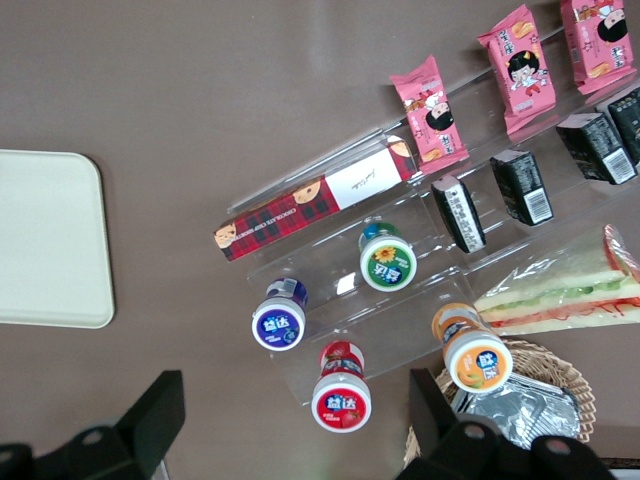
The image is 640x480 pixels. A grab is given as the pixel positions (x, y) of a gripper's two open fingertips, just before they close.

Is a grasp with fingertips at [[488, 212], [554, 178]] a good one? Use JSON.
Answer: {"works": true}

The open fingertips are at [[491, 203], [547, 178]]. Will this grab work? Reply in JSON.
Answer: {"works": true}

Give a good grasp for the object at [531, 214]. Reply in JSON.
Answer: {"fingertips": [[490, 208], [547, 168]]}

